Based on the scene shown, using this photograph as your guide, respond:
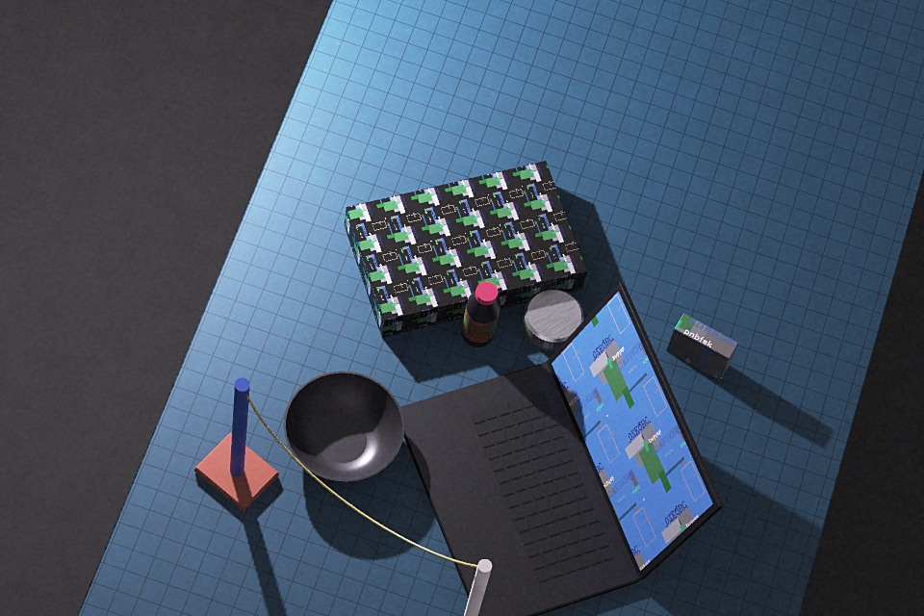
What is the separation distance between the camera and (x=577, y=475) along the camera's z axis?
3850 millimetres

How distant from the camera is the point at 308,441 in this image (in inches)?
151.19

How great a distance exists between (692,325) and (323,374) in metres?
0.521

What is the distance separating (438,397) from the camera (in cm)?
388.4

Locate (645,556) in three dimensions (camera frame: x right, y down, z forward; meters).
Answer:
(0.248, 0.336, 3.775)

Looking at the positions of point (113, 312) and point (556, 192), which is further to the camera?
point (113, 312)

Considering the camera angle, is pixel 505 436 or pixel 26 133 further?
pixel 26 133

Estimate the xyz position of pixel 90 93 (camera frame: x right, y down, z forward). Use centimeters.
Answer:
(-66.4, -38.3, 499.6)

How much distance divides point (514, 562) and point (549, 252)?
0.459 metres

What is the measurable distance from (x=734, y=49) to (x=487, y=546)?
906mm

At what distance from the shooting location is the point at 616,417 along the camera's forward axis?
3801 mm

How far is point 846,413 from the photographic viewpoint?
12.953 feet

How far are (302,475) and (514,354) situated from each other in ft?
1.162

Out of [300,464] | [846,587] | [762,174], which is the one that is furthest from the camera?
[846,587]

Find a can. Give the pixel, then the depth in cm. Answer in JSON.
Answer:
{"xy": [551, 318], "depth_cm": 393.1}

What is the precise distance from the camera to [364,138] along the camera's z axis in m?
4.074

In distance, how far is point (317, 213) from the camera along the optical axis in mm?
4010

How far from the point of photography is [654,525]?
12.308ft
